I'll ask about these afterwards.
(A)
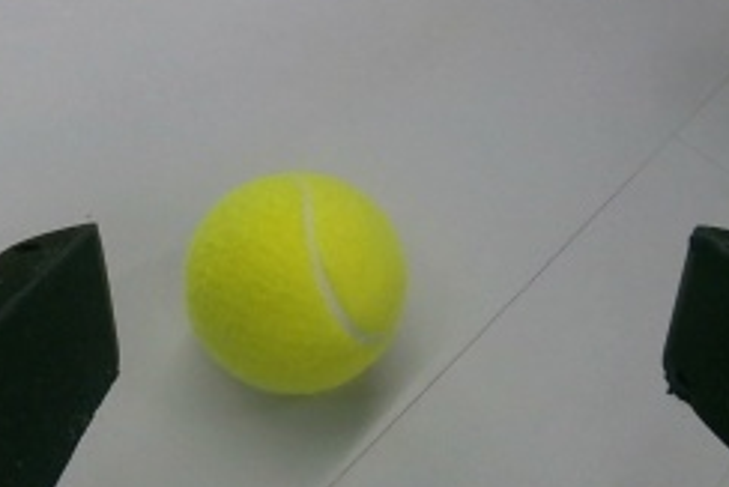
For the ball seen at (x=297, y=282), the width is 63 mm.
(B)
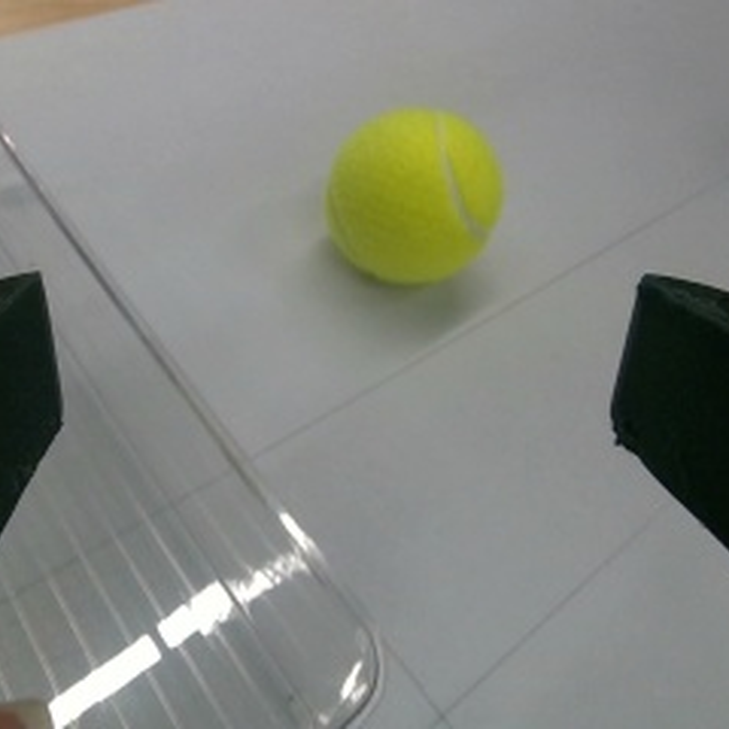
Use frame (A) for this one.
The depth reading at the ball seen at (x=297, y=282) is 170 mm.
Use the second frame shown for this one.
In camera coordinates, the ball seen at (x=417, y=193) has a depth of 228 mm.
